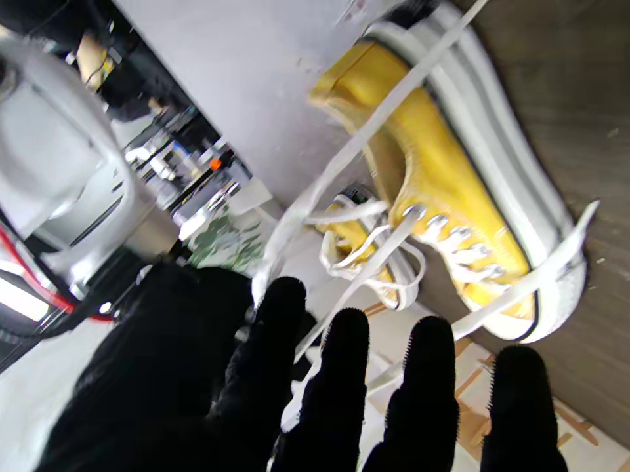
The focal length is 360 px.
| the spot at (422, 232) range from camera (cm) | 21 |
| the shoe at (450, 191) ↔ the spot at (508, 184) distance (cm) | 3 |
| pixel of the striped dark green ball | No striped dark green ball in this image |
